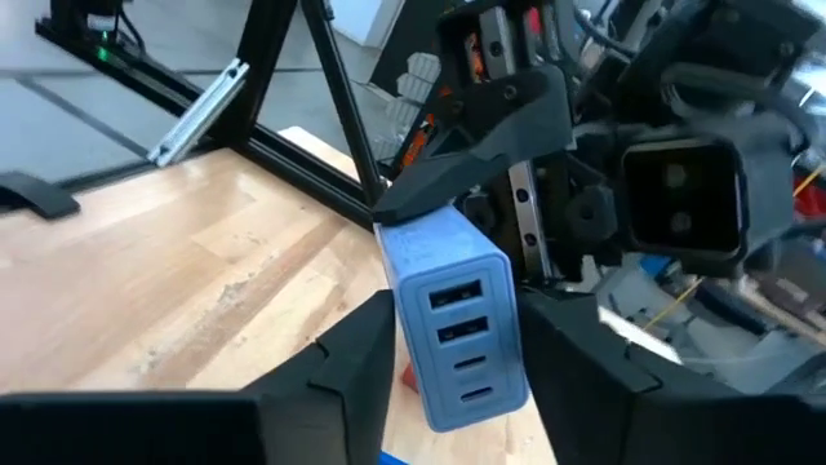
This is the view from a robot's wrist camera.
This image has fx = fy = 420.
- Wrist image vertical direction from the tool axis for the blue charger at (445, 264): up
